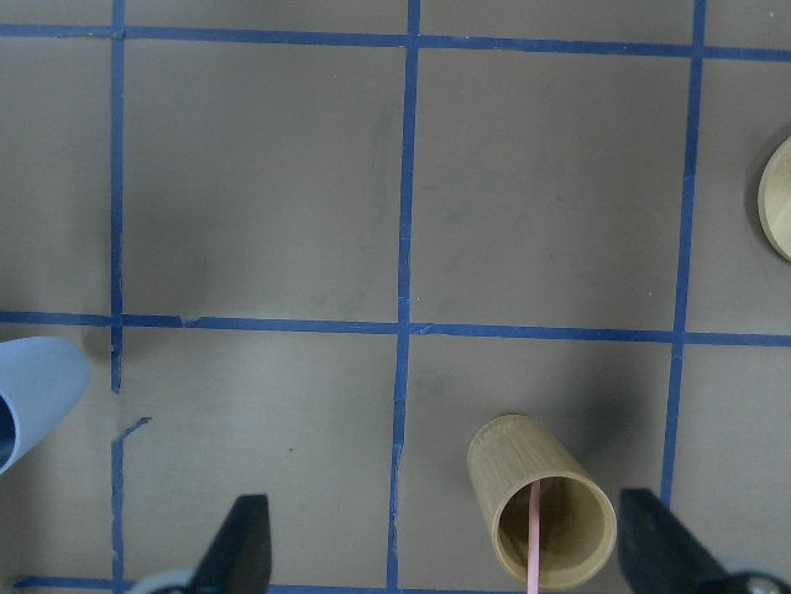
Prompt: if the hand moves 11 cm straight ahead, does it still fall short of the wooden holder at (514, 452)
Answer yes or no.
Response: Yes.

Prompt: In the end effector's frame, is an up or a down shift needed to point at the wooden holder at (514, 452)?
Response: Down.

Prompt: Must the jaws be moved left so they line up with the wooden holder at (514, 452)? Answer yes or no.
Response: No.

